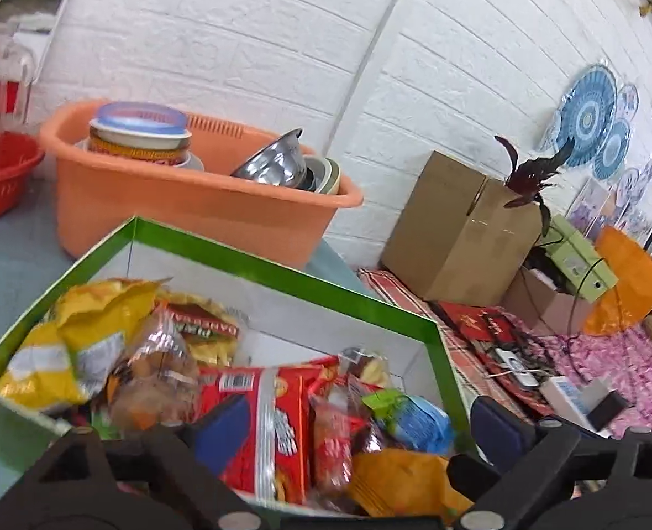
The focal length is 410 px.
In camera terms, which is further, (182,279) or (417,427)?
(182,279)

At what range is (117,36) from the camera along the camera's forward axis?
0.41 metres

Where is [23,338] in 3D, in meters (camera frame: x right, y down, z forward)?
(-0.163, 0.034, 0.174)

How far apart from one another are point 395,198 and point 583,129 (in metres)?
0.60

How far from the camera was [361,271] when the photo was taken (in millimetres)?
745

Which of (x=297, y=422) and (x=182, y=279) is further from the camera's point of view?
(x=182, y=279)

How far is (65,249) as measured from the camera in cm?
33.4

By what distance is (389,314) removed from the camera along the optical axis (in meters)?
0.34

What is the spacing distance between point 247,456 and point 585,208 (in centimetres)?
128.2

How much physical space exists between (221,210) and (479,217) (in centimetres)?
47.7

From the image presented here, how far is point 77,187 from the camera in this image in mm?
287

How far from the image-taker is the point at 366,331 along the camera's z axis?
0.35 m

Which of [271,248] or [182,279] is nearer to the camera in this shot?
[182,279]

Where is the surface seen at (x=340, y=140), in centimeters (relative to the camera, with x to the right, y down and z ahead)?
(2.1, -19.9, 64.0)

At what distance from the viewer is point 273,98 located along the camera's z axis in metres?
0.56

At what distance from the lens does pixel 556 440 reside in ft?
0.26

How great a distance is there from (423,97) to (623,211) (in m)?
1.10

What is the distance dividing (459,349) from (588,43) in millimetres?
797

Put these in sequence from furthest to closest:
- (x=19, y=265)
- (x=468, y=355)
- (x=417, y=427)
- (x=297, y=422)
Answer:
1. (x=468, y=355)
2. (x=19, y=265)
3. (x=417, y=427)
4. (x=297, y=422)

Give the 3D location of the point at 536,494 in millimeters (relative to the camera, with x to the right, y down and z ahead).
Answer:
(37, 40, 57)

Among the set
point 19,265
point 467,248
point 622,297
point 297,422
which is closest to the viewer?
point 297,422

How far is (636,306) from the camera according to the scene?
943 mm

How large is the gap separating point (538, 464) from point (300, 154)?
0.35m
